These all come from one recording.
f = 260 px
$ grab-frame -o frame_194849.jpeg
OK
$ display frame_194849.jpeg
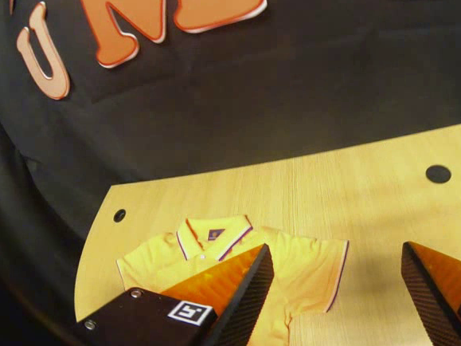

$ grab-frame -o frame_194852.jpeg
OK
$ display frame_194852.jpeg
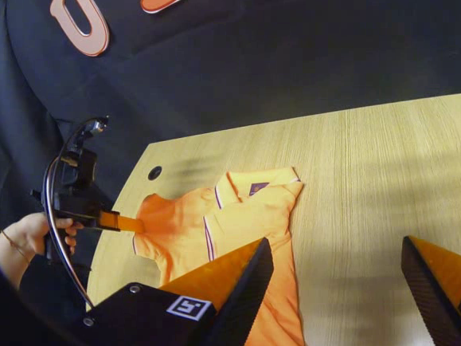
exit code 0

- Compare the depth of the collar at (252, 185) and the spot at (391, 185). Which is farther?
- the collar at (252, 185)
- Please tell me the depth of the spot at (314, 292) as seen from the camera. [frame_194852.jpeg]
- 311 millimetres
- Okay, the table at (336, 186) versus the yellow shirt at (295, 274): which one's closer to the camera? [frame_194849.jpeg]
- the yellow shirt
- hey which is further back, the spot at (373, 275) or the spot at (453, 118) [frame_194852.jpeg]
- the spot at (453, 118)
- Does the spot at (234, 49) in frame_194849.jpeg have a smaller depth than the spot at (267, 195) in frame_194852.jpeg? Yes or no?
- yes
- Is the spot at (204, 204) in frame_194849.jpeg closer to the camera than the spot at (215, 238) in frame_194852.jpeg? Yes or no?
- no
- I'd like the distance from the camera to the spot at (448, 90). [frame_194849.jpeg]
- 324 millimetres
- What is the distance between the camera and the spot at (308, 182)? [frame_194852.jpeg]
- 439 millimetres
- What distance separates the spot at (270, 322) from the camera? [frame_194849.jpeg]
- 354 millimetres
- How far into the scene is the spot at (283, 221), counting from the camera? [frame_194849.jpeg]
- 487 millimetres
